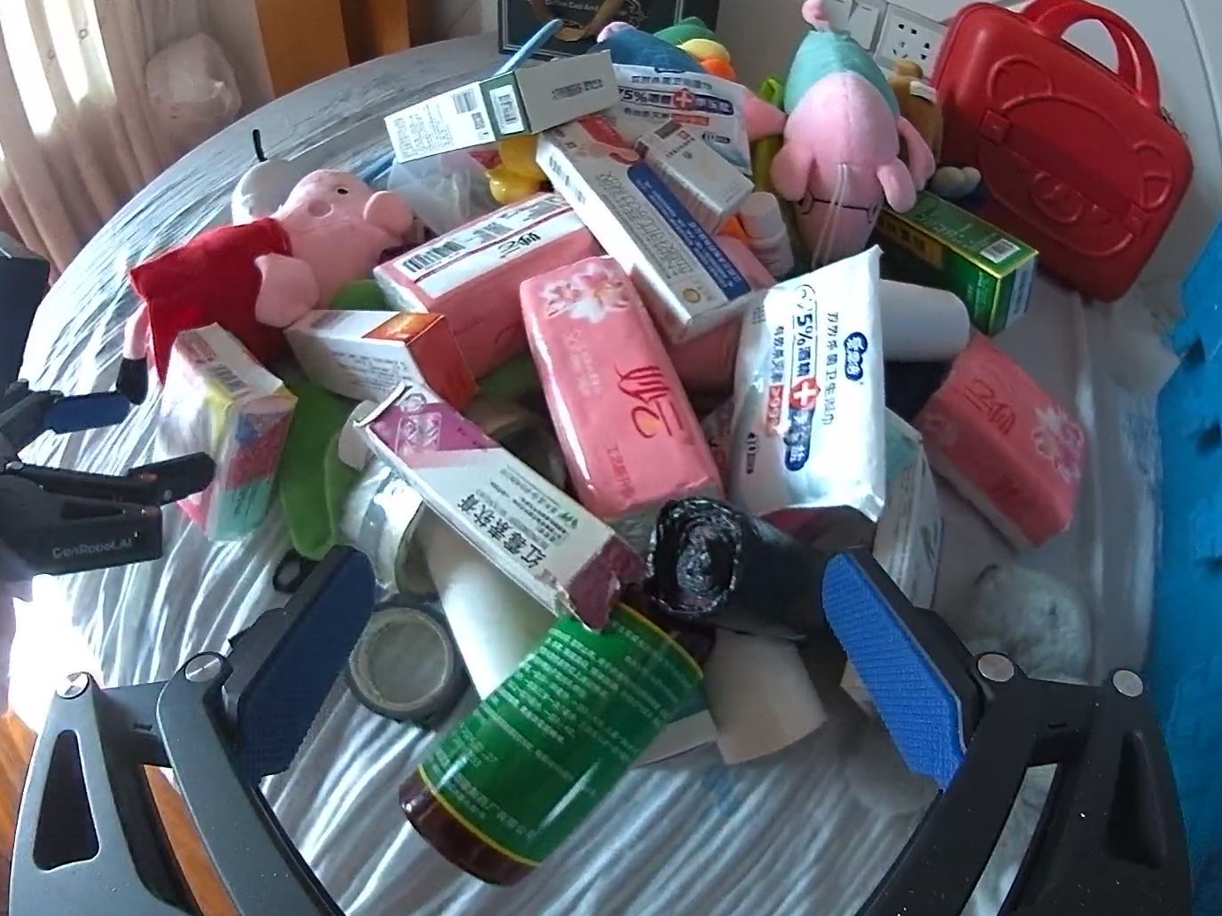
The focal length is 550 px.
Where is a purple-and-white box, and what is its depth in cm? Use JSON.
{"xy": [487, 495], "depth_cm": 16.9}
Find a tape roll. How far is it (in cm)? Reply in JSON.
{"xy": [402, 671], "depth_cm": 20.7}
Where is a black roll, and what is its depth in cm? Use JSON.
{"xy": [716, 565], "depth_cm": 13.6}
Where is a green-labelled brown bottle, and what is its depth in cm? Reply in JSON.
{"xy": [548, 742], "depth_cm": 12.8}
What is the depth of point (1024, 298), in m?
0.29
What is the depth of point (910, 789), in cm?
16.0
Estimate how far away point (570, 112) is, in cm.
25.8
